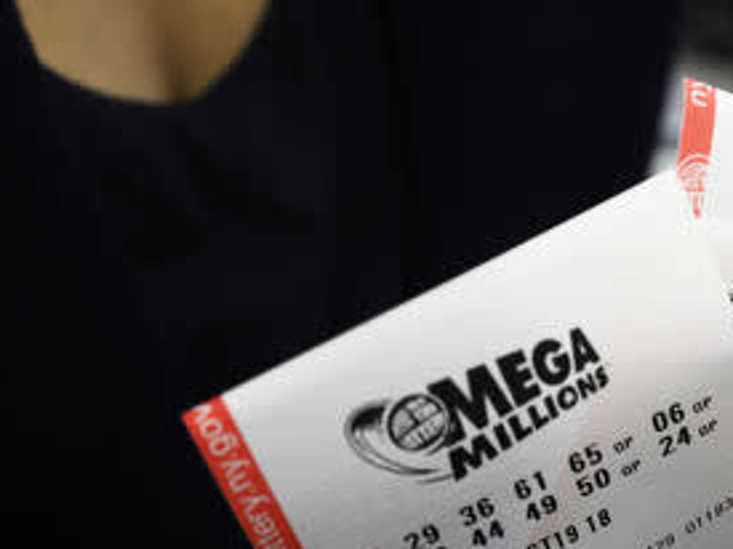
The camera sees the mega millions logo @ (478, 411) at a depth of 16.6 centimetres.
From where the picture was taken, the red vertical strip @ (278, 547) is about 16.3 centimetres away.
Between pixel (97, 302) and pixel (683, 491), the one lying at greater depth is pixel (97, 302).
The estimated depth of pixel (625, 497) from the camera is 18.1 centimetres.
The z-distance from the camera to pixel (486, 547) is 17.6 centimetres.
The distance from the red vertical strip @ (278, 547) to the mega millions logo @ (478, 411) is 3.6 centimetres.
